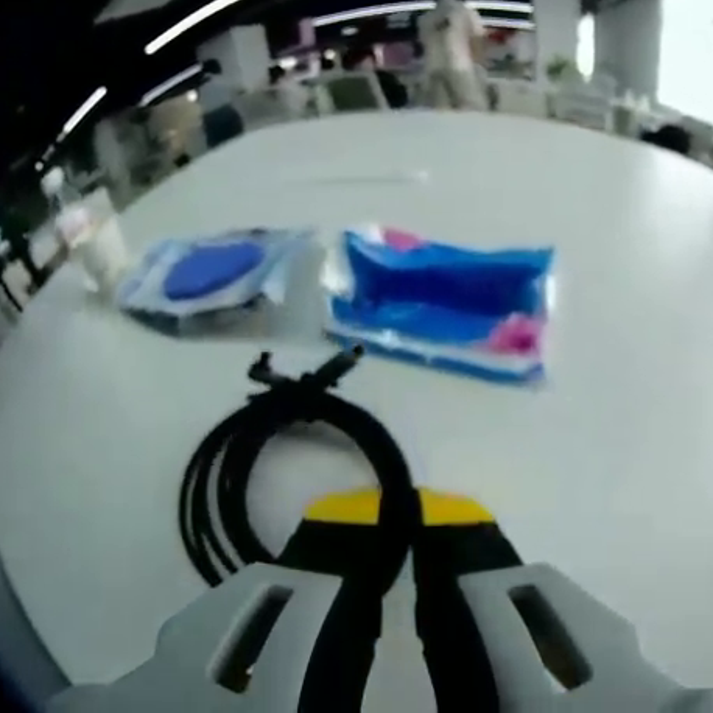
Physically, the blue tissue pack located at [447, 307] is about 13.0 cm in length.
